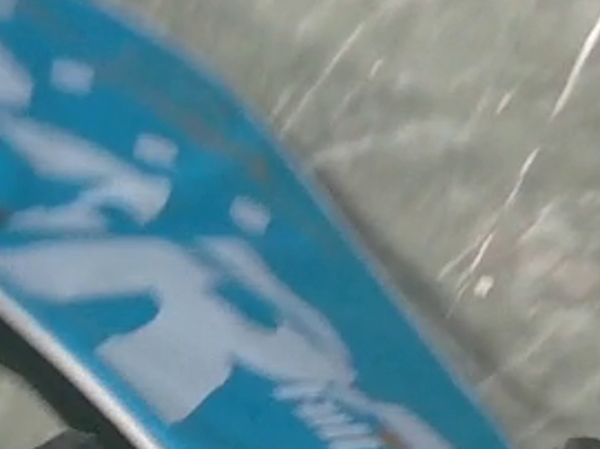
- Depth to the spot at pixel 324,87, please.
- 494 millimeters
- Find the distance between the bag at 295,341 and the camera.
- 298 millimeters
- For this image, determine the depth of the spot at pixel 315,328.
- 315 millimeters
